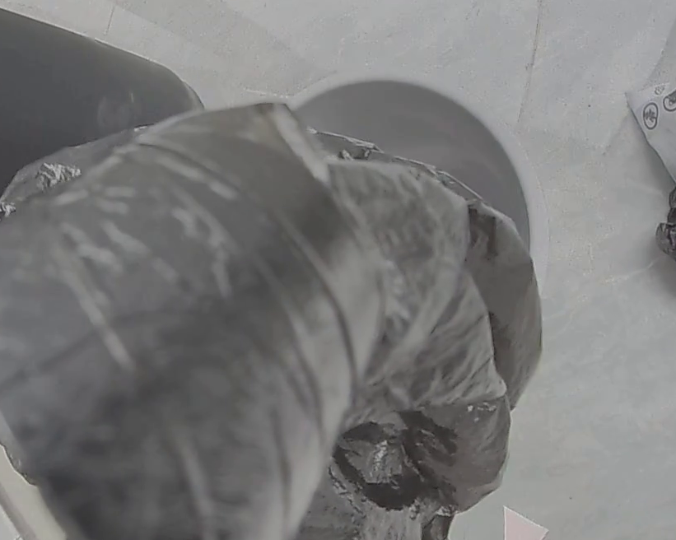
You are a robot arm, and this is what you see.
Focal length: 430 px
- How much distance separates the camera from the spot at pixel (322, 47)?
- 53.2 cm.
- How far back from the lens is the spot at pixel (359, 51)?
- 51.3 cm.
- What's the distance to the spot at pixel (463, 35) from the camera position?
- 46.2 cm.
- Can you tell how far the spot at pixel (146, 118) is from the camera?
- 47.3 cm.
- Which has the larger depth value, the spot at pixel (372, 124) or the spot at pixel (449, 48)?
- The spot at pixel (449, 48).
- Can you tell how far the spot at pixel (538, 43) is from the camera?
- 43.1 cm.
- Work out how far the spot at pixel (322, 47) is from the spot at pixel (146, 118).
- 25.4 cm.
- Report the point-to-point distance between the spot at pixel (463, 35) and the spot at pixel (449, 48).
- 2.2 cm.
